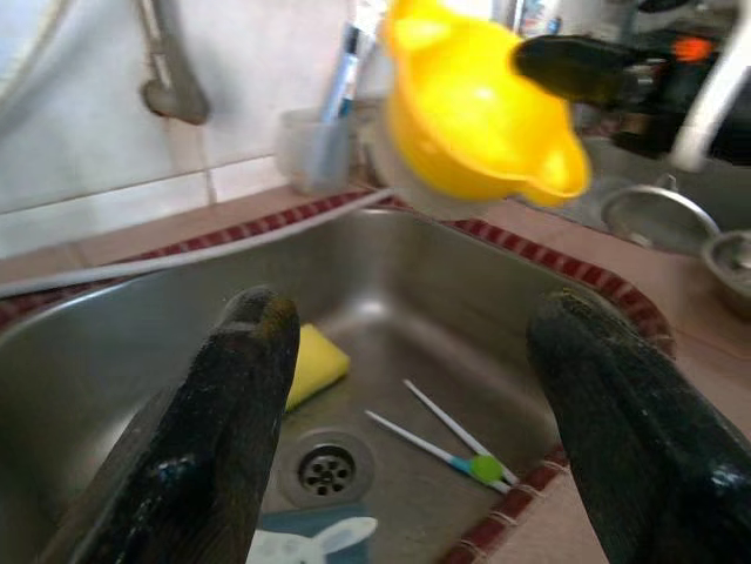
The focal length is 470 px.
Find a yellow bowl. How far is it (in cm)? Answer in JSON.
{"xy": [481, 134], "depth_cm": 28.5}
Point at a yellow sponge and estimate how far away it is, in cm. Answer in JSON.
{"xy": [322, 363], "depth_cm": 48.7}
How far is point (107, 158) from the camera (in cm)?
41.3
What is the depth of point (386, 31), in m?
0.26
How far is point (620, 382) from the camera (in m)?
0.07
